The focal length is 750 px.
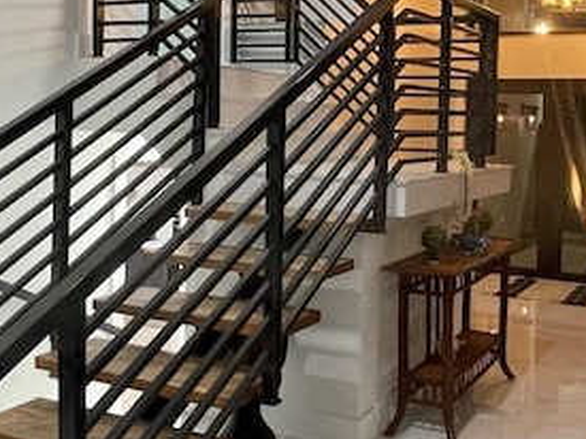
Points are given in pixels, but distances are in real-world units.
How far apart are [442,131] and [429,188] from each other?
0.41 metres

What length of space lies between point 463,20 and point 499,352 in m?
1.93

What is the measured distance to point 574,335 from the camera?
5433mm

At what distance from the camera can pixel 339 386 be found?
352cm

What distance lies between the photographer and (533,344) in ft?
17.2

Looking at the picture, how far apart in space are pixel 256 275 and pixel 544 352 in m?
3.08

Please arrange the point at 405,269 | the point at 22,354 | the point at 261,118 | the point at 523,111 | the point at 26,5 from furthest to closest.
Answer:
the point at 523,111 → the point at 26,5 → the point at 405,269 → the point at 261,118 → the point at 22,354

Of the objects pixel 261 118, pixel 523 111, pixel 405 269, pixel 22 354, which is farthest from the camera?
pixel 523 111

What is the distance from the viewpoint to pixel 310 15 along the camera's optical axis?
6092mm

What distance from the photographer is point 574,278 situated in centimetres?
723

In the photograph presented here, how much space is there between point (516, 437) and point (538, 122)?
4.38 metres

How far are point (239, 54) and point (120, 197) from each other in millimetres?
3046

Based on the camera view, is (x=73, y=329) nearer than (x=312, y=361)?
Yes

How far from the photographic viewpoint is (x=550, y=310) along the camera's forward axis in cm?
619

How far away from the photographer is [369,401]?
11.7ft

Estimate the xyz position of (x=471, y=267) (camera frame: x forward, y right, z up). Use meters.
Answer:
(3.64, 0.88, -0.23)

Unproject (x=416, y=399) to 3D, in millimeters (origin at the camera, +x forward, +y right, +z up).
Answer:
(3806, 628, -893)

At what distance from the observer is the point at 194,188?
2113mm

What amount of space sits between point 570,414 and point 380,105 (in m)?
1.96

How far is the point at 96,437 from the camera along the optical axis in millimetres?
2588

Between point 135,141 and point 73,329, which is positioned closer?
point 73,329

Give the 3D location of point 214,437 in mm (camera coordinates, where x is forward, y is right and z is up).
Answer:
(2483, -231, -673)

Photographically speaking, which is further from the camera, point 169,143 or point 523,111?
point 523,111
